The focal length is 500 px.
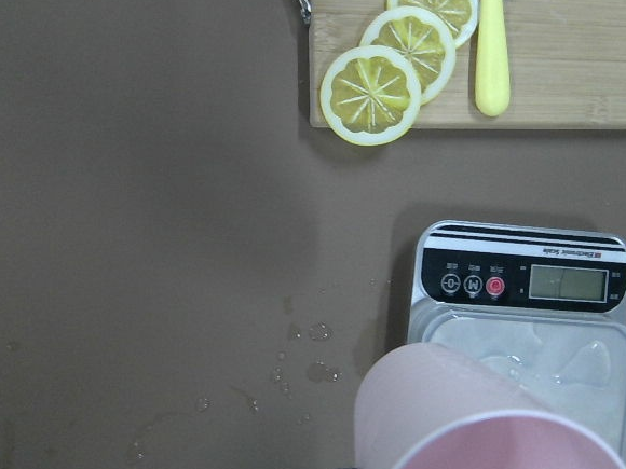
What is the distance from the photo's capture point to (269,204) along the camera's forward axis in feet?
1.02

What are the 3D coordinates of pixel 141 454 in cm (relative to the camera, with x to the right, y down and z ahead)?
(-10.4, 13.4, 30.8)

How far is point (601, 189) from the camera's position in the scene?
338 millimetres

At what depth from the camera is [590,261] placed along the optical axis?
1.040 feet

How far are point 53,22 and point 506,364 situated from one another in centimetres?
33.0

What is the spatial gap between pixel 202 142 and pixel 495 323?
20.5 centimetres

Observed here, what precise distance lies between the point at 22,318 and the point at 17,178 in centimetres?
8.1

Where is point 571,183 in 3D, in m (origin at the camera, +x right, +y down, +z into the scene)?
(0.175, -0.034, 0.335)

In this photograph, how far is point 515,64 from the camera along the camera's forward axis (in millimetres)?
308

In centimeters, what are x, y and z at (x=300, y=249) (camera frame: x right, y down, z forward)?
(-0.8, 0.9, 31.4)

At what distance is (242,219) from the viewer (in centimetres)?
30.9

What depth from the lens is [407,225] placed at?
322 mm

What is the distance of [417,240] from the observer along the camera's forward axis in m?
0.32

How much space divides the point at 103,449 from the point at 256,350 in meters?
0.11

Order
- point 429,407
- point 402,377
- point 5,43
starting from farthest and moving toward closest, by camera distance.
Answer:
point 5,43 > point 402,377 > point 429,407

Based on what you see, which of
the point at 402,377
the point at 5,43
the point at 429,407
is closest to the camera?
the point at 429,407

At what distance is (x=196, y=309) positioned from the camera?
1.011ft

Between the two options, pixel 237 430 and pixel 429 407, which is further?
pixel 237 430

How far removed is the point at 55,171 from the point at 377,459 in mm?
242

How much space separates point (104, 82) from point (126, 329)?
14.6 cm

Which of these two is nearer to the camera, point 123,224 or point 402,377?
point 402,377

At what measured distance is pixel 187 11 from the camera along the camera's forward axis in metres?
0.30

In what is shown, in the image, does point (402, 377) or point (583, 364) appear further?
point (583, 364)
